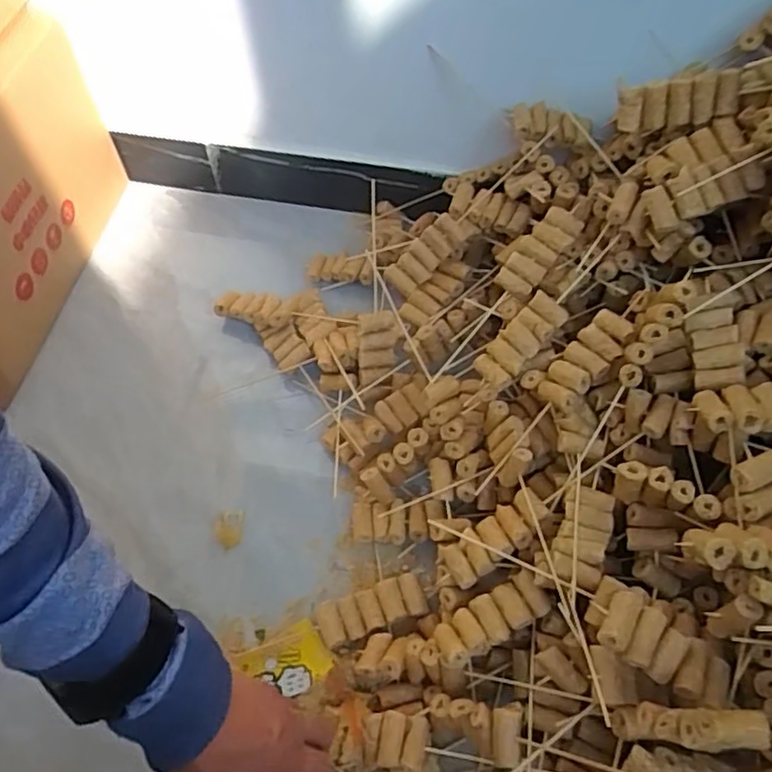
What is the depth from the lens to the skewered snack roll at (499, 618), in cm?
52.3
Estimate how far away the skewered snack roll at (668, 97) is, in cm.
57.5
